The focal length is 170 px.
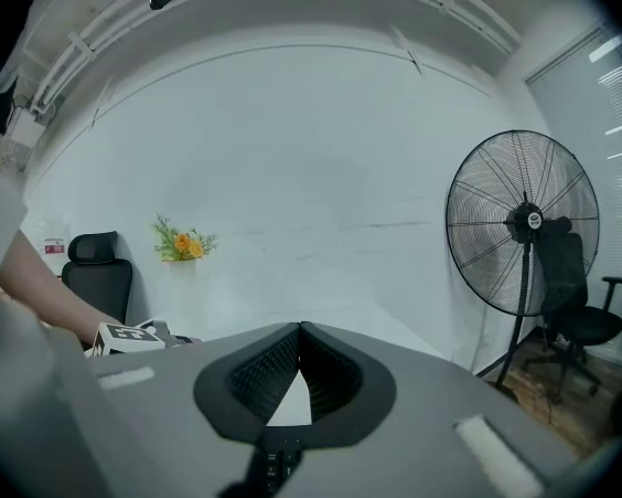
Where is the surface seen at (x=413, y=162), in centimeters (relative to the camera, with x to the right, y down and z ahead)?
(44.6, -37.0, 61.5)

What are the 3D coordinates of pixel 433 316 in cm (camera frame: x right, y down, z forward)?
(55.7, 30.5, 63.5)

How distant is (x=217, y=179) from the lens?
1.881 ft

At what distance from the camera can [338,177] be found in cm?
60.1

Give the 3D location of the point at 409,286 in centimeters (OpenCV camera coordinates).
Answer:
(40.5, 15.5, 62.6)

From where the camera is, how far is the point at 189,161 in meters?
0.56

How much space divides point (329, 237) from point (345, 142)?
39.3cm

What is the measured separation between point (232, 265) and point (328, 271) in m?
0.36

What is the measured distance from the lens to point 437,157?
2.033ft

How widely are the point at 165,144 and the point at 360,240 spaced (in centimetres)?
98.7

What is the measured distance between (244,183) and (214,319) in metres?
0.55

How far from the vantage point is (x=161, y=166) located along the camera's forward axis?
552mm

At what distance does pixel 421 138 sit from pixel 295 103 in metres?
0.60

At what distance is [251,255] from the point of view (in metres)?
0.59

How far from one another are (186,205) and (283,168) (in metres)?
0.42

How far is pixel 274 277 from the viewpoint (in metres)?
0.60

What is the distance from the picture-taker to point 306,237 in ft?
1.97

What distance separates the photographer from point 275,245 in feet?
1.96
